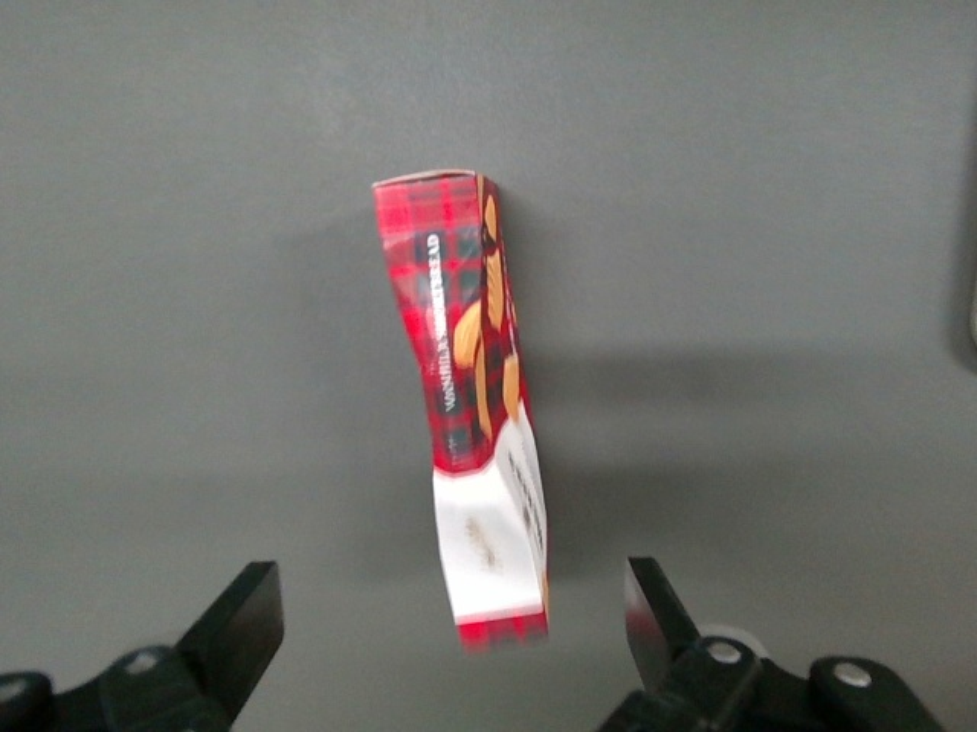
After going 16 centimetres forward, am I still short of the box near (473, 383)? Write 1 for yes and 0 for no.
0
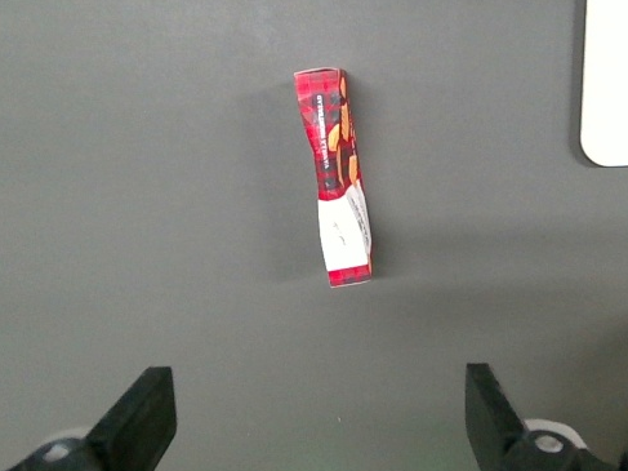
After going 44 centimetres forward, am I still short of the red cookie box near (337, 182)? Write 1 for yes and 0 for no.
0
